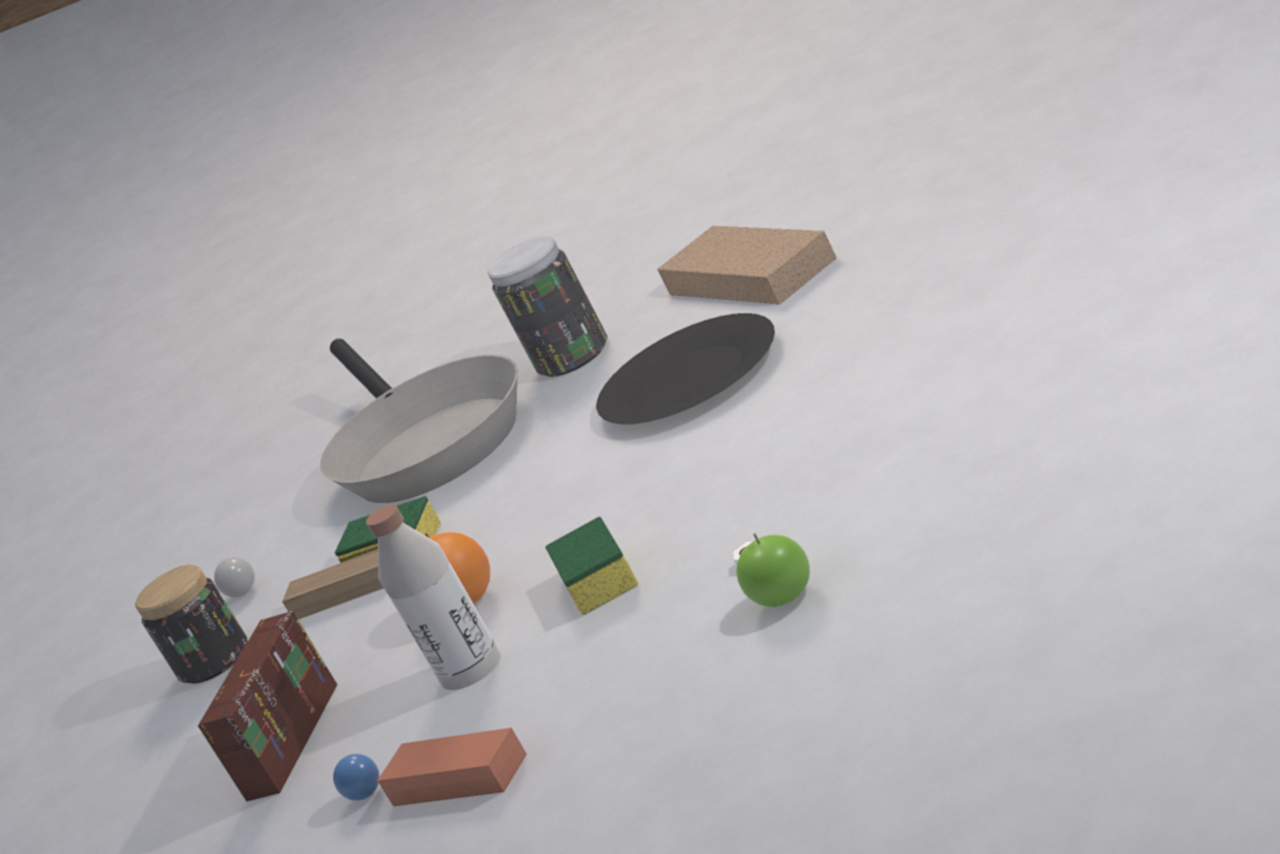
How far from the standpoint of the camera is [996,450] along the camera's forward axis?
217.3 centimetres

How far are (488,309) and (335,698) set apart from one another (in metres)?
0.815

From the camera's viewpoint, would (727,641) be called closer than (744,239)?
Yes

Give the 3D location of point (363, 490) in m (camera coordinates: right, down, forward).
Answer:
(-0.292, 0.067, 2.653)

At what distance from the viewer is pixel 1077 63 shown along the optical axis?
2.866 meters

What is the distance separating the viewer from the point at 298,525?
8.940 ft

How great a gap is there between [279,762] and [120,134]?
107.58 inches

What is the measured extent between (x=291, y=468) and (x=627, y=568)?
74.7 cm

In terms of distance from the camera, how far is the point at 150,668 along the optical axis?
2.576 m

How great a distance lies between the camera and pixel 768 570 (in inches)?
81.71

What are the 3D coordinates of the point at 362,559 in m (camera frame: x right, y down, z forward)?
(-0.278, 0.133, 2.509)

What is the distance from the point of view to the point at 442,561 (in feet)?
7.235

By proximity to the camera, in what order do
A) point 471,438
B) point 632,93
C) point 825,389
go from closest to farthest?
point 825,389 → point 471,438 → point 632,93

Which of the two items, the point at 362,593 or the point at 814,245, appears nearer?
the point at 362,593

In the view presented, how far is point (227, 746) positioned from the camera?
2.204 m

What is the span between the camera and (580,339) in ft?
8.974

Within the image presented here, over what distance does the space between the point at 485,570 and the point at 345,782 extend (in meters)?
0.299
